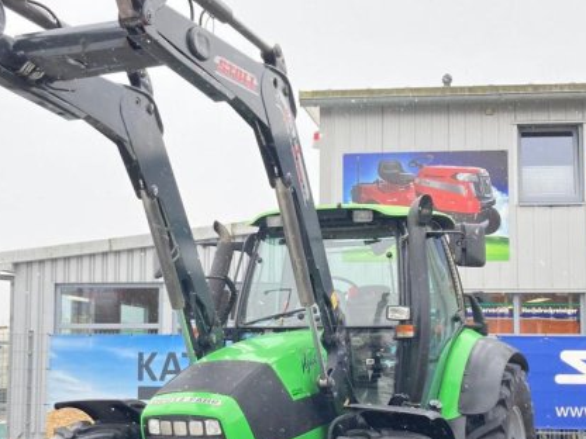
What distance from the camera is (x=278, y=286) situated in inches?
226

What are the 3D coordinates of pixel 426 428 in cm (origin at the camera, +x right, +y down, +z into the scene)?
(72, 114, 483)

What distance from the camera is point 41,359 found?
1009cm

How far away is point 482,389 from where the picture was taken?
5.73 m

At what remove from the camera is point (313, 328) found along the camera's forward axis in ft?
15.4

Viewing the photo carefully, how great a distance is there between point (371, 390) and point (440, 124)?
7545 mm

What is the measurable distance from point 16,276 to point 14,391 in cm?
289

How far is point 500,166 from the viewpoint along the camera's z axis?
12175 mm

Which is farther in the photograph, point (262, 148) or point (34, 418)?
point (34, 418)

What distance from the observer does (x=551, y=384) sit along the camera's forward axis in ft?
28.6

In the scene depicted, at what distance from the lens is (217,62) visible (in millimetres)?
4337

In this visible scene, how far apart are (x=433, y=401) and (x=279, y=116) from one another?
1988 millimetres

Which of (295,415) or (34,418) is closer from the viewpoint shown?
(295,415)

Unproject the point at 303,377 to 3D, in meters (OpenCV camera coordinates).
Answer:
(0.06, 0.86, 4.82)

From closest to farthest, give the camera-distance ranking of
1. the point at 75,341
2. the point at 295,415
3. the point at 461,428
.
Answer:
the point at 295,415, the point at 461,428, the point at 75,341

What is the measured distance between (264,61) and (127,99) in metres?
0.78

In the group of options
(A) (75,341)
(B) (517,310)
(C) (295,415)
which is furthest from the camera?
(B) (517,310)

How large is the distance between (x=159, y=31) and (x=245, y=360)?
5.77ft

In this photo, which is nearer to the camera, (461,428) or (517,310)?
(461,428)

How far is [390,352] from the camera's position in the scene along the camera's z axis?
5.36m

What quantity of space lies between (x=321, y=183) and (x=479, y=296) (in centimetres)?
260

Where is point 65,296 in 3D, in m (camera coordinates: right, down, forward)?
(-3.31, 1.12, 12.88)

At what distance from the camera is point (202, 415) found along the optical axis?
4.27 meters
